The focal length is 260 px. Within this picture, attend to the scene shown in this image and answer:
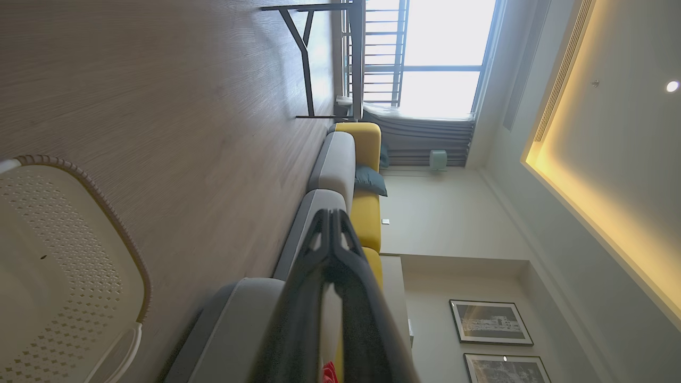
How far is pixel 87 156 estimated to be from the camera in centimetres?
45.5

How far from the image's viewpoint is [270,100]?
1303 millimetres

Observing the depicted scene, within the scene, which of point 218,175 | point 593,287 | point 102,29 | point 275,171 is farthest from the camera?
point 593,287

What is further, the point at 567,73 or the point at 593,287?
the point at 567,73

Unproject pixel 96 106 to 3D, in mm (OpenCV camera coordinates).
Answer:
(-450, -143, 467)

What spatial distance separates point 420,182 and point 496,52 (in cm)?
177.5

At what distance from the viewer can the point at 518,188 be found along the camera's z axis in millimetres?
2869

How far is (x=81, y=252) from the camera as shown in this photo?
0.379 m

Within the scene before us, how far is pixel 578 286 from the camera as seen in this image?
198.3 centimetres

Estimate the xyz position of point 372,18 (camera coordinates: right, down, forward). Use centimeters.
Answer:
(42.4, -205.0, 318.5)

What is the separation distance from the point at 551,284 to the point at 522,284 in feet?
1.023

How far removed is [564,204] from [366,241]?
1.717 meters

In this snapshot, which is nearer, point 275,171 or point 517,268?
point 275,171

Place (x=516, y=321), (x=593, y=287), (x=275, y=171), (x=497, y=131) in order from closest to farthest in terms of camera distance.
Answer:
(x=275, y=171) → (x=593, y=287) → (x=516, y=321) → (x=497, y=131)

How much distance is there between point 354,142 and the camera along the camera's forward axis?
2.800 meters

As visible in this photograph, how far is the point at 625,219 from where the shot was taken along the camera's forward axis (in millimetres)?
1701

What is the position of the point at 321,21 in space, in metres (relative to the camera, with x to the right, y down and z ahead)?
(-0.158, -1.516, 2.406)

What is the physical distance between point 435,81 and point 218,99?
3.319 m

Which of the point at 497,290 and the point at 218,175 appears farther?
the point at 497,290

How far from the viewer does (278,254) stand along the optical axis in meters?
1.475

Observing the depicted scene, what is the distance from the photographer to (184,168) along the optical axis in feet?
2.334

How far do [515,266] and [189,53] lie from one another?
116.70 inches

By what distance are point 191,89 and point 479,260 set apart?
2659 millimetres
